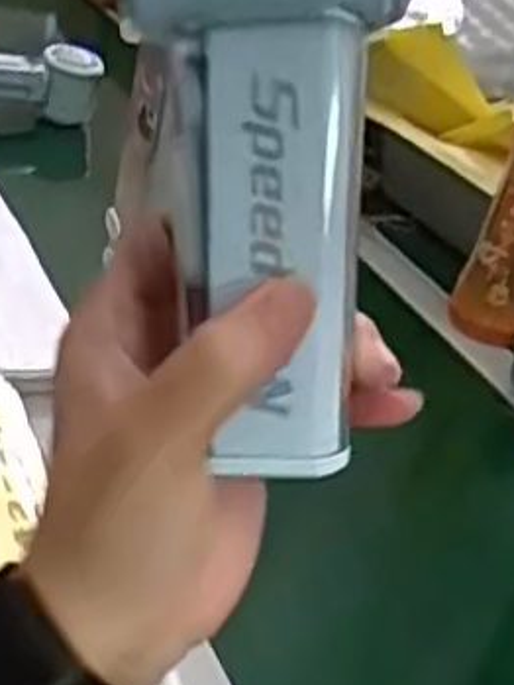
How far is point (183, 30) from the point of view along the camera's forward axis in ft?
0.810

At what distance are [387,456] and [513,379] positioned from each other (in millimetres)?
148

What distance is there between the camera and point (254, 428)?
0.264 metres

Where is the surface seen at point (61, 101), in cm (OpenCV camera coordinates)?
(-18.4, -22.6, 107.4)

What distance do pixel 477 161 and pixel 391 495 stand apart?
0.893ft

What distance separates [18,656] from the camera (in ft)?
0.854

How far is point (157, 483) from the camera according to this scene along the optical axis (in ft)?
0.814

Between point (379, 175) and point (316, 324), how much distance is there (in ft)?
2.624

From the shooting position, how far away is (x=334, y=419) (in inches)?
10.65

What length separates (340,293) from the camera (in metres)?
0.258

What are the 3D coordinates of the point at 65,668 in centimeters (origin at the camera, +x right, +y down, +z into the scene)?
(-4.5, 7.7, 26.1)

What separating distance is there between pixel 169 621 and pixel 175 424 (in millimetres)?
57

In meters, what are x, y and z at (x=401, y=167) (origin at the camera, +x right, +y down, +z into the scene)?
(0.125, -0.152, 1.026)

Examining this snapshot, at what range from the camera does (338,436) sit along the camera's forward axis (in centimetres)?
27.2

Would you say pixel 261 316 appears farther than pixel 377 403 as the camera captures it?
No

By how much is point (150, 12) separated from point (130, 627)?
0.137 meters

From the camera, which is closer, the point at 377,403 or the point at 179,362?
the point at 179,362

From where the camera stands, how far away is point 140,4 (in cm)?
23.7

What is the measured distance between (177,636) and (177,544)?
29 millimetres

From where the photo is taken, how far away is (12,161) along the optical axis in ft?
3.622
